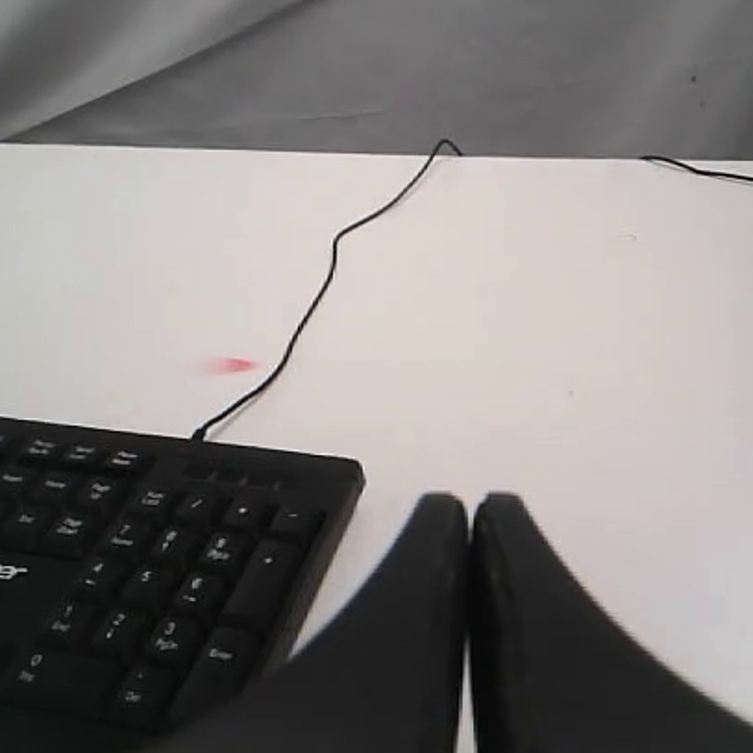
### What is the Euclidean distance from the gripper fingertips to the keyboard @ (73, 565)?
About 25.3 centimetres from the keyboard @ (73, 565).

